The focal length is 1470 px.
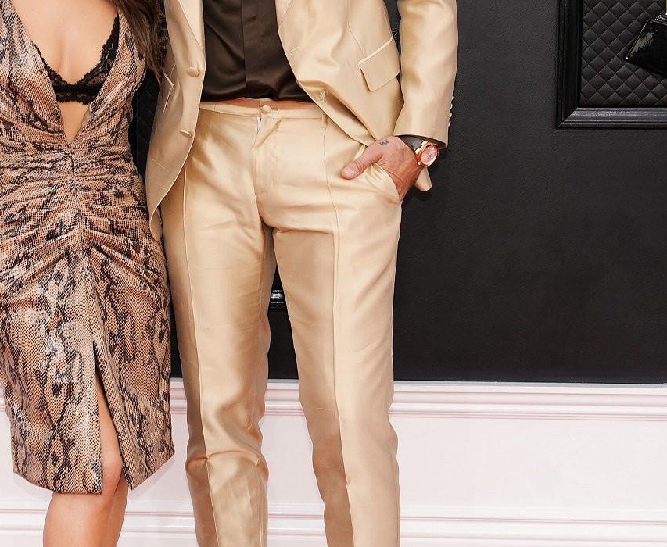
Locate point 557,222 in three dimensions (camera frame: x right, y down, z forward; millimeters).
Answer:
(511, -117, 3393)

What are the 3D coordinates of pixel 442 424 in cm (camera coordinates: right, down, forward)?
(25, 35, 343)

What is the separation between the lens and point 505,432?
135 inches

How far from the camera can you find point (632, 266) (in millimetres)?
3416

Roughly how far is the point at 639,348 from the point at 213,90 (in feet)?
4.04

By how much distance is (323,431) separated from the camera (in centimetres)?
285

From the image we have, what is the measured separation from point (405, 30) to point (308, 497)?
3.79 ft

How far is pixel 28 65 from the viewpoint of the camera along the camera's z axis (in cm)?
272

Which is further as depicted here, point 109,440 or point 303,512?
point 303,512

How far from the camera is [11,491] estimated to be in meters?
3.43

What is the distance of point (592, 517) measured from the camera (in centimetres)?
344

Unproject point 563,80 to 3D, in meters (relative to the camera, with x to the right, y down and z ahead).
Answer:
(0.52, -0.43, 3.33)

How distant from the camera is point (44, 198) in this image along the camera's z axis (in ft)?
9.16

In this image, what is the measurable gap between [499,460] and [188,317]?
92 cm

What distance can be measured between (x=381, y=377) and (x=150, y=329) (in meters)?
0.46

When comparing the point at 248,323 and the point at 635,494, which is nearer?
the point at 248,323

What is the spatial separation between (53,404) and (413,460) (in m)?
0.99

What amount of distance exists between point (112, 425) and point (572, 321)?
1160 millimetres

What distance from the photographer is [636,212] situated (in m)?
3.40

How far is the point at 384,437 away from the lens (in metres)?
2.86

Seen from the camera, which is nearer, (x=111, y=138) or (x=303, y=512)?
(x=111, y=138)
